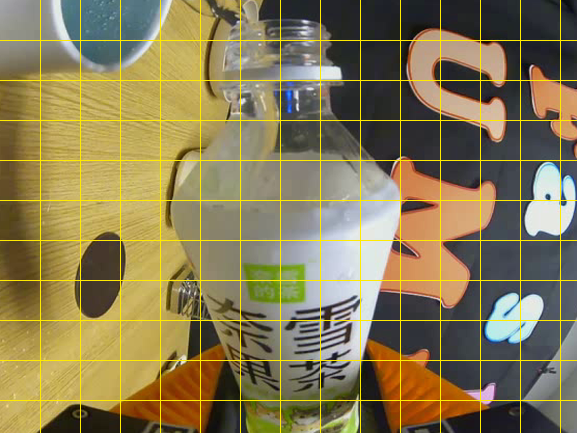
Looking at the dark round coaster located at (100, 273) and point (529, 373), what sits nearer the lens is the dark round coaster located at (100, 273).
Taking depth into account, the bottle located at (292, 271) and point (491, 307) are 0.995 metres apart.
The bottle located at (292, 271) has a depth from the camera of 0.073 metres.
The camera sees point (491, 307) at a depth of 0.826 metres.
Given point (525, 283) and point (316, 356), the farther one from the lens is point (525, 283).
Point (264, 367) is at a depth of 0.097 metres.
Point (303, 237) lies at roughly 0.069 metres from the camera.
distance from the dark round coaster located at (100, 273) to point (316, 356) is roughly 0.376 metres
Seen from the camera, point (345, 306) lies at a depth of 0.084 metres.
